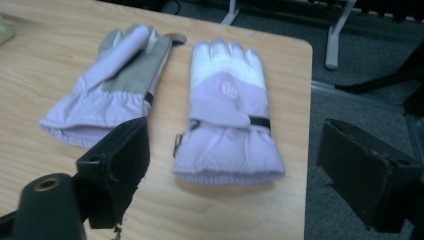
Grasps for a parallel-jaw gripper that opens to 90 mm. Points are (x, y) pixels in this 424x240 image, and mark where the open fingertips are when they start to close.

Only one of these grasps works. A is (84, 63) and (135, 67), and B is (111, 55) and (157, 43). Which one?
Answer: A

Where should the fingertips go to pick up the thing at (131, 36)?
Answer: [[105, 48], [142, 65]]

